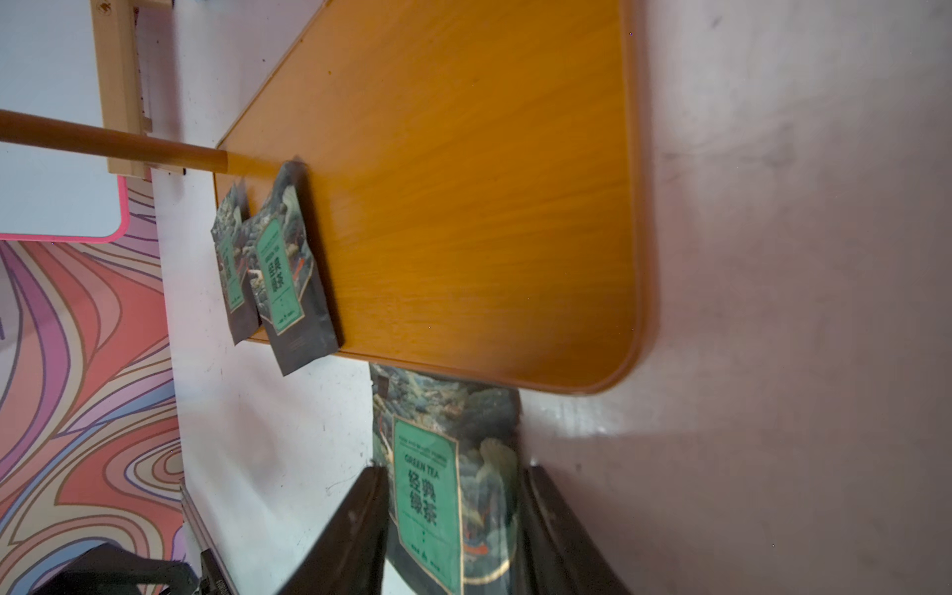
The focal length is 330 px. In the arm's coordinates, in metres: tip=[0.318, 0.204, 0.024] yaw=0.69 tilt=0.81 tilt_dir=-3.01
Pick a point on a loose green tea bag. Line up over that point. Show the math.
Loose green tea bag: at (446, 479)
Spot straight below the gripper: (473, 479)
Gap right in the image ≈ -0.011 m
Gap up in the image ≈ -0.004 m
Image right, in the arm's axes = (cos(yaw), sin(yaw)) = (cos(0.69), sin(0.69)) = (0.771, 0.637)
Image up, in the arm's axes = (-sin(yaw), cos(yaw)) = (-0.637, 0.771)
Move = gap right · image right + gap up · image up = -0.011 · (0.771, 0.637) + (-0.004) · (-0.637, 0.771) = (-0.006, -0.010) m
Goal = tip + move = (0.318, 0.204) + (-0.006, -0.010) = (0.312, 0.194) m
Distance to move = √((-0.006)² + (-0.010)²) = 0.012 m
Already lined up (within 0.02 m)? 0.012 < 0.02, so yes
